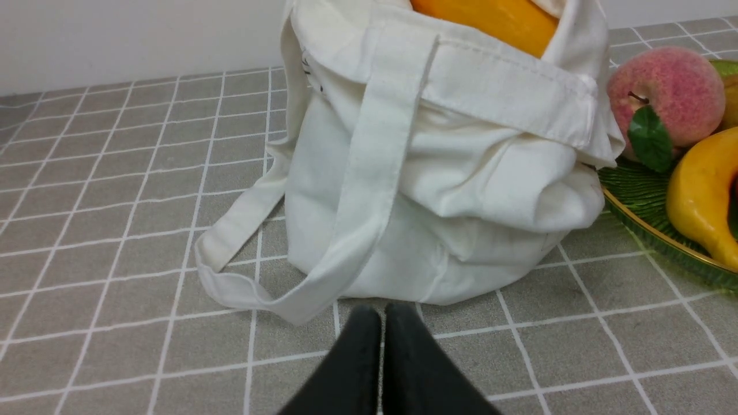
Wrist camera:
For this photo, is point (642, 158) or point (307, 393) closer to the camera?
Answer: point (307, 393)
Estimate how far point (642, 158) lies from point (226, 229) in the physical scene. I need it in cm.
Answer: Approximately 28.6 cm.
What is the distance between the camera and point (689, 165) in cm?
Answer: The depth is 32.5 cm.
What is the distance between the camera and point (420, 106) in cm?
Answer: Maybe 21.5 cm.
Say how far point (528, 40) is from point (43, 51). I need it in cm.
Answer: 48.1 cm or so.
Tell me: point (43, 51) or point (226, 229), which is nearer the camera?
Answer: That would be point (226, 229).
